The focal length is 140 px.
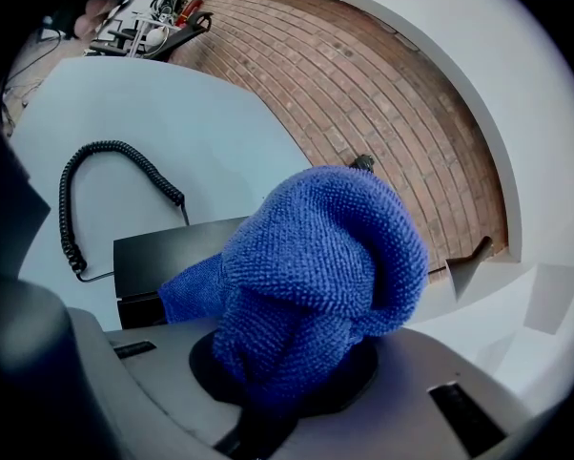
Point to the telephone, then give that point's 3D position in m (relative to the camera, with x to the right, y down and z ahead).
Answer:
(175, 257), at (-0.080, 0.020, 0.089)

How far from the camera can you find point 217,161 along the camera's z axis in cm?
21.8

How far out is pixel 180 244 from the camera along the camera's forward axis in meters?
0.09

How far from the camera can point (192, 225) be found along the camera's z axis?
4.01 inches

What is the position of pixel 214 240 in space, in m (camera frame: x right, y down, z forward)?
(-0.057, 0.008, 0.107)

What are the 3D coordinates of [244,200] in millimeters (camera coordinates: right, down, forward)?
(-69, -47, 227)

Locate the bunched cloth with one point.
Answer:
[317, 273]

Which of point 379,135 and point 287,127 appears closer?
point 379,135

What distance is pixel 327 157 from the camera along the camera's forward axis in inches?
21.30

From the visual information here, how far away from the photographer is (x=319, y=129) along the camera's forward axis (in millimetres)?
510

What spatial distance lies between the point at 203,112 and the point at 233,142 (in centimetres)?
10.8

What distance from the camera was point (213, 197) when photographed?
0.610 feet

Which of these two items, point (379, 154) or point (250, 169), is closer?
point (250, 169)

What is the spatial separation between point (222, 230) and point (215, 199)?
99 millimetres

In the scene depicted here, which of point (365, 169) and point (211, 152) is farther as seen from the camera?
point (365, 169)

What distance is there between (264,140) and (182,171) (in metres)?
0.29

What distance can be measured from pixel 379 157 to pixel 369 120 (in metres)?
0.15

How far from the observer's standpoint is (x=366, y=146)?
45.3 cm

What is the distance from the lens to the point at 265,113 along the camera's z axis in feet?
1.65
